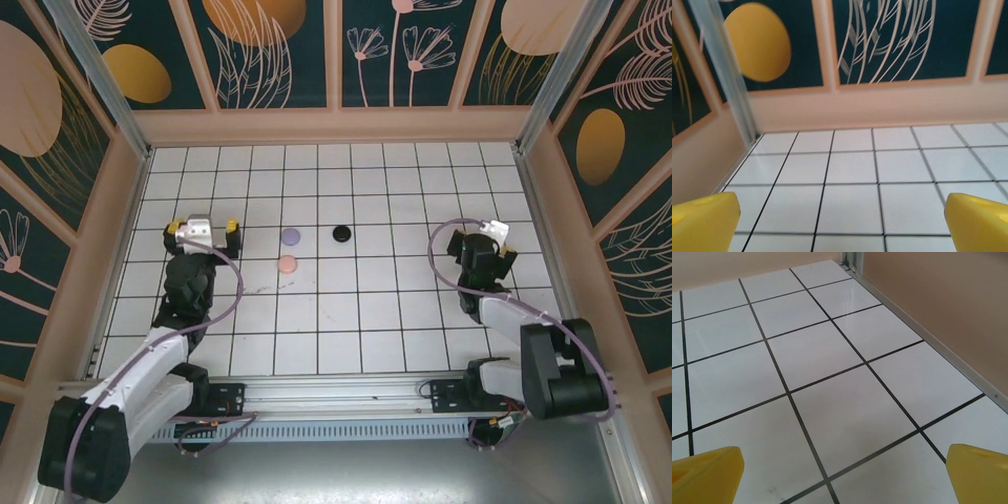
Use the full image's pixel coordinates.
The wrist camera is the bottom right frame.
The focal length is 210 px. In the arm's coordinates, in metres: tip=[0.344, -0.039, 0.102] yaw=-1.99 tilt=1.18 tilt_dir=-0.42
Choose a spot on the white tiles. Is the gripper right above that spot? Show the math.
White tiles: at (840, 404)
Where the gripper would land: (845, 500)
Gap right in the picture ≈ -0.003 m
Gap up in the picture ≈ 0.090 m
Picture right, in the arm's axes = (cos(yaw), sin(yaw)) = (cos(-1.99), sin(-1.99)) = (-0.407, -0.913)
Picture up, in the arm's axes = (-sin(yaw), cos(yaw)) = (0.913, -0.407)
Move = gap right * picture right + gap up * picture up = -0.003 * (-0.407, -0.913) + 0.090 * (0.913, -0.407) = (0.083, -0.034) m
Goal = tip + move = (0.344, -0.039) + (0.083, -0.034) = (0.427, -0.073) m
Distance to move = sqrt(0.083^2 + (-0.034)^2) = 0.090 m
Lined up (within 0.02 m)? 0.090 >= 0.02, so no
